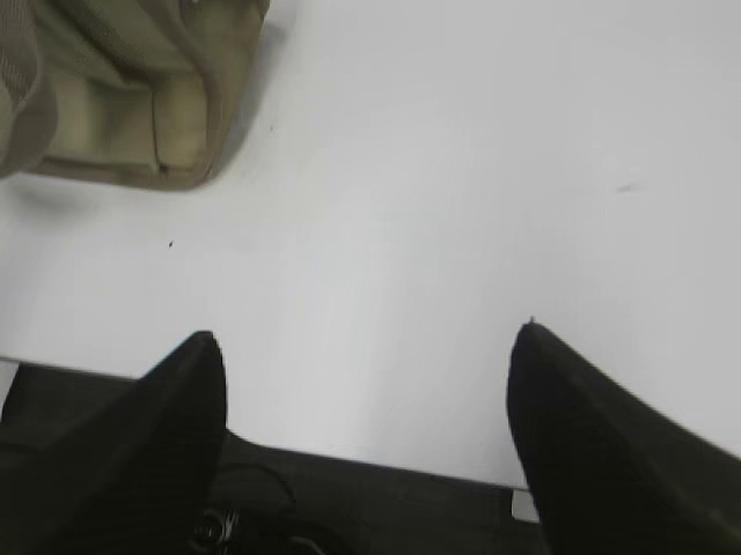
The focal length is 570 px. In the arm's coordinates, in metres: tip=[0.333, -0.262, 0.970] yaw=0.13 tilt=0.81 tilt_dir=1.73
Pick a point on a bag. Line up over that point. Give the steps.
Bag: at (122, 89)
Where the gripper would land: (371, 438)
Offset right in the picture ≈ -0.128 m
Offset up in the picture ≈ 0.171 m
Picture right, in the arm's axes = (cos(yaw), sin(yaw)) = (cos(0.13), sin(0.13)) = (0.992, 0.130)
Picture up, in the arm's axes = (-sin(yaw), cos(yaw)) = (-0.130, 0.992)
Move = offset right × picture right + offset up × picture up = -0.128 × (0.992, 0.130) + 0.171 × (-0.130, 0.992) = (-0.149, 0.153) m
Goal = tip + move = (0.333, -0.262) + (-0.149, 0.153) = (0.184, -0.109) m
Distance to move = √((-0.149)² + 0.153²) = 0.214 m
Already lined up (within 0.02 m)? 0.214 ≥ 0.02, so no
